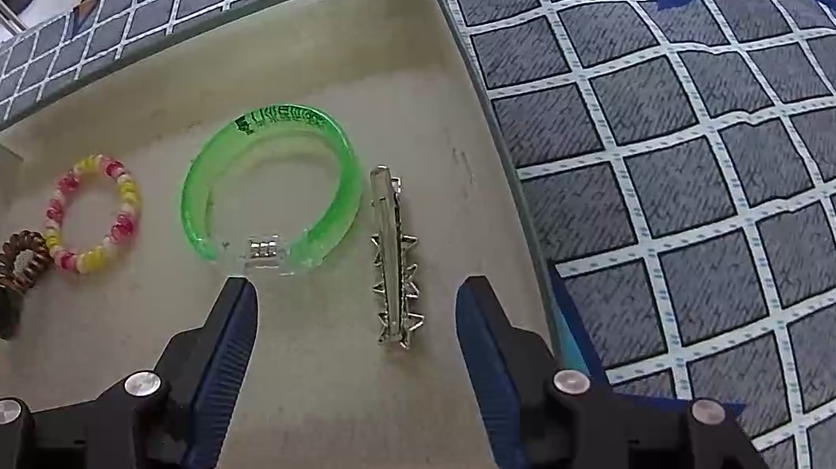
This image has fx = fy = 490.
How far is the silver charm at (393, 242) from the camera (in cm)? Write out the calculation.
Physical span ~ 6.2 cm
Edge pixels: (387, 168), (402, 346)
Span in the image = sqrt((402 - 387)**2 + (346 - 168)**2) = 179 px
Distance = focal length * physical span / span in the image = 490 * 6.2 / 179 = 17.0 cm
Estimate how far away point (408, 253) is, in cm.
16.8
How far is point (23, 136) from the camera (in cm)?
26.0
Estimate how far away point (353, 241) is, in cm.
18.0
